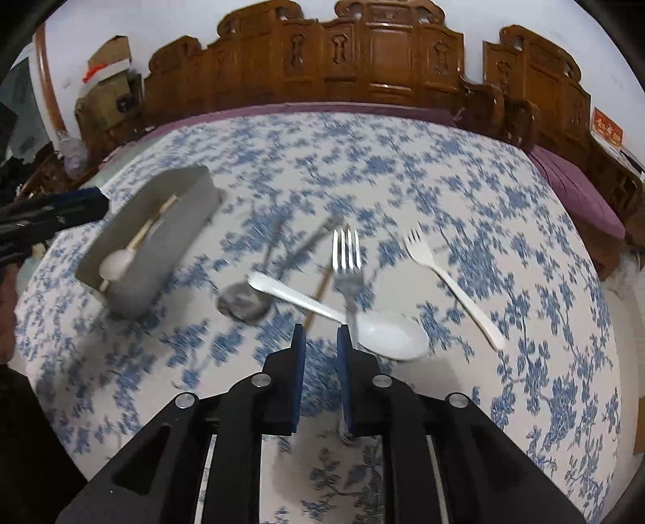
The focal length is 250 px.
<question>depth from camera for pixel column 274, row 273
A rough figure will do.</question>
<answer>23 centimetres</answer>
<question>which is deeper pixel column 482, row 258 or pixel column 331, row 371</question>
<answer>pixel column 482, row 258</answer>
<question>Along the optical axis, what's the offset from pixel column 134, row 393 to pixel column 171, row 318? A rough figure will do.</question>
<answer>5 centimetres</answer>
